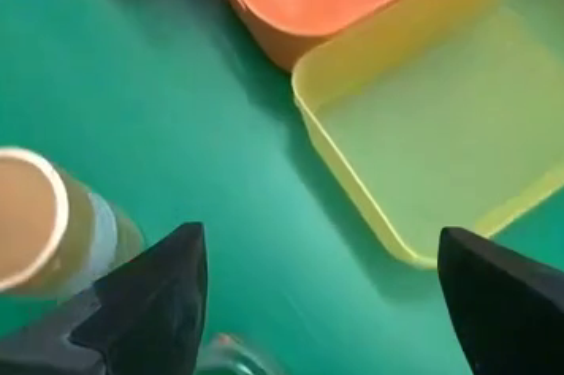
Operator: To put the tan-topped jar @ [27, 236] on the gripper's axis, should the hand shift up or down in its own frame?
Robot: Shift down.
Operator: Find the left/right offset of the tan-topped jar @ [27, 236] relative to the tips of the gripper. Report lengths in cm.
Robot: Just about 11 cm to the left.
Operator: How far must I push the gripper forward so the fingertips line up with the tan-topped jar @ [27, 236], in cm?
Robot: The tan-topped jar @ [27, 236] is 8 cm ahead.
